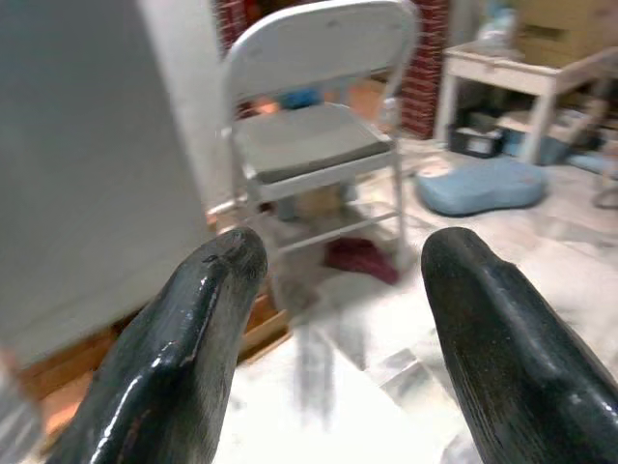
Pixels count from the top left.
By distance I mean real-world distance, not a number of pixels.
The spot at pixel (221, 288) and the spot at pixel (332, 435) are 0.852m apart.
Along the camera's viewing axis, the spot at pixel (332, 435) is 0.808m out.
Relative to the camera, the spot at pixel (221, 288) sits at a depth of 0.070m.
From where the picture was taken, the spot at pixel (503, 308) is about 0.065m away.
